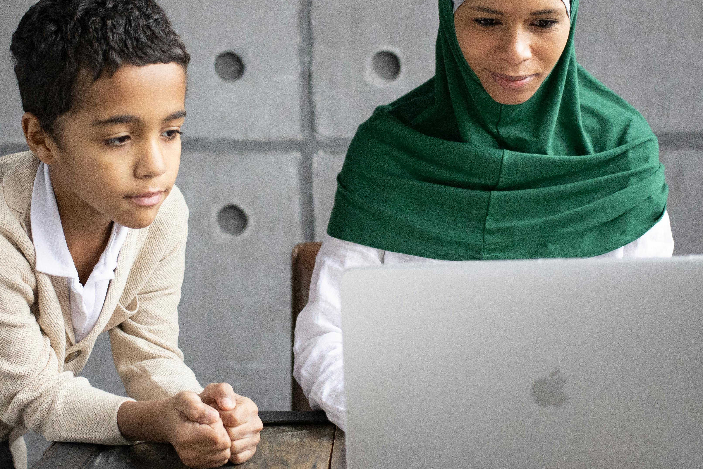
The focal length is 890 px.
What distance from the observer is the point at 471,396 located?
82 centimetres

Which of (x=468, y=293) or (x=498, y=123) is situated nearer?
(x=468, y=293)

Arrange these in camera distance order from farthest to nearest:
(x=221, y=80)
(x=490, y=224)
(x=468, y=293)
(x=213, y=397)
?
(x=221, y=80) > (x=490, y=224) > (x=213, y=397) > (x=468, y=293)

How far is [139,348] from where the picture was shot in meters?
1.34

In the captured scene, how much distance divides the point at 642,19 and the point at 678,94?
22cm

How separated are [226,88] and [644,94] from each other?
1114 mm

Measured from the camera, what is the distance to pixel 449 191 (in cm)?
147

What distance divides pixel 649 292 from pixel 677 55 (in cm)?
177

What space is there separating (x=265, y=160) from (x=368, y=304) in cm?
162

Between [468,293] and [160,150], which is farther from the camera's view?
[160,150]

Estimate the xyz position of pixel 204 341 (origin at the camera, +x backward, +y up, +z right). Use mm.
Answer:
(-2447, -295, -405)

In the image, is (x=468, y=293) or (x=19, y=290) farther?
(x=19, y=290)

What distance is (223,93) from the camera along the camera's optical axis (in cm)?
235

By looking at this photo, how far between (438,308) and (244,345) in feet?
5.62

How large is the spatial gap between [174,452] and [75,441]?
0.13m

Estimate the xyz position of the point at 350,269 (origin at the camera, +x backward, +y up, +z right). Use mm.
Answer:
(-791, -30, -1)

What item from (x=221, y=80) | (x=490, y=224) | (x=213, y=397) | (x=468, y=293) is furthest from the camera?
(x=221, y=80)

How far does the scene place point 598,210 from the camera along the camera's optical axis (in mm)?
1437

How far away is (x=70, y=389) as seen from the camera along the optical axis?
111 cm

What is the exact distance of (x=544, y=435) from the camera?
32.9 inches

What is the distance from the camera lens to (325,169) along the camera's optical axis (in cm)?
239

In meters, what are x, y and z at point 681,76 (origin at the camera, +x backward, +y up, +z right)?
(-2.37, 0.42, 0.87)

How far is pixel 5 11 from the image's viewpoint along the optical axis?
90.0 inches
